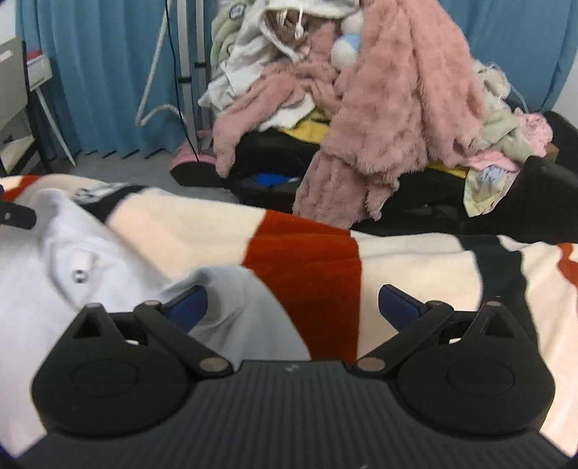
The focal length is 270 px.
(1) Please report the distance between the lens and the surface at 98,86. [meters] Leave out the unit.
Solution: 0.981
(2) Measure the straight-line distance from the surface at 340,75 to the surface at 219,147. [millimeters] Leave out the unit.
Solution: 347
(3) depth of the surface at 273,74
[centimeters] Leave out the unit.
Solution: 60.0
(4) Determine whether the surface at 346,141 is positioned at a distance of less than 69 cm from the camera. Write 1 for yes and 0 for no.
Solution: 1
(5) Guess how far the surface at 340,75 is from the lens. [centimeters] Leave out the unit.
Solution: 54.3
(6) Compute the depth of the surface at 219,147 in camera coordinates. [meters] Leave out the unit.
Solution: 0.652
